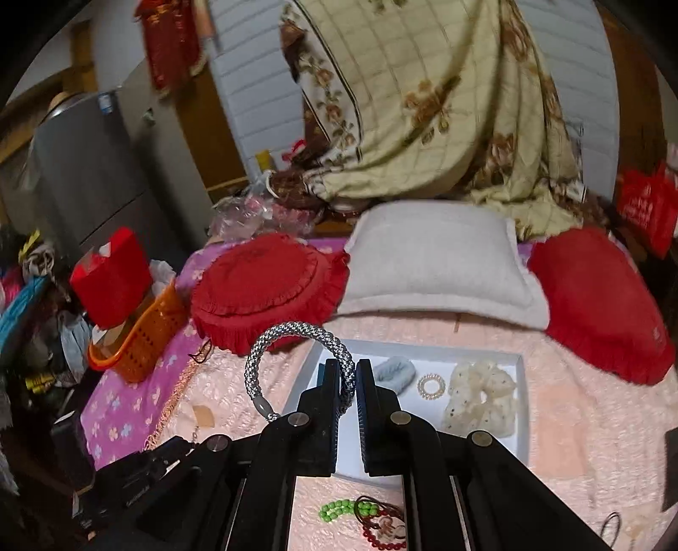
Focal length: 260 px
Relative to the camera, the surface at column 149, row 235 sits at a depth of 1.088m.
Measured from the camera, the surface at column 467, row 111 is 0.547m away.
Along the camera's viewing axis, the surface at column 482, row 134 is 0.599m out.
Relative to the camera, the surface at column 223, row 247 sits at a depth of 0.846m.
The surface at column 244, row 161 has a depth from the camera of 1.101m.
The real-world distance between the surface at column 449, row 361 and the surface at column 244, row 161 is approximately 1.254m.
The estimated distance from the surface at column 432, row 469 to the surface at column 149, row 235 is 1.522m.
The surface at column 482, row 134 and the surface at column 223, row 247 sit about 0.948m from each other.
